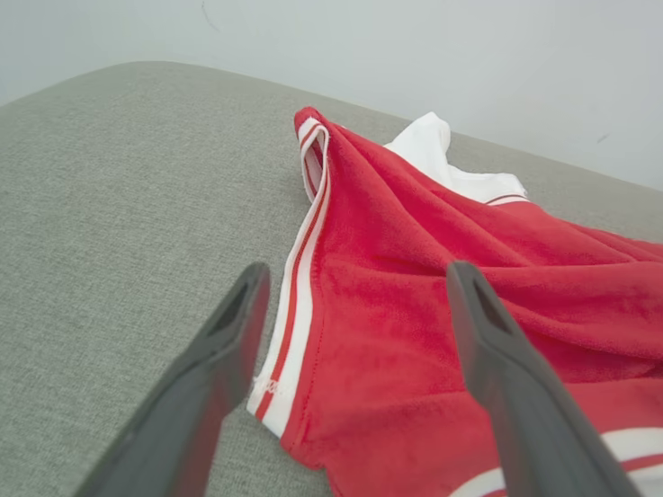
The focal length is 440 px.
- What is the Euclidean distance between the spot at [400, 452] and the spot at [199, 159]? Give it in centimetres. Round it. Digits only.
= 24
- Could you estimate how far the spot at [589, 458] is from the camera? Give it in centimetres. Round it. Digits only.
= 6
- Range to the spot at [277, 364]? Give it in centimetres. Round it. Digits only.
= 19
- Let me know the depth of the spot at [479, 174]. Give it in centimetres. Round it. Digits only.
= 34
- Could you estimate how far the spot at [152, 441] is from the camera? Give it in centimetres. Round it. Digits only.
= 7
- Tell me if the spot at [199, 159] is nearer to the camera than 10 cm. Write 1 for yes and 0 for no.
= 0
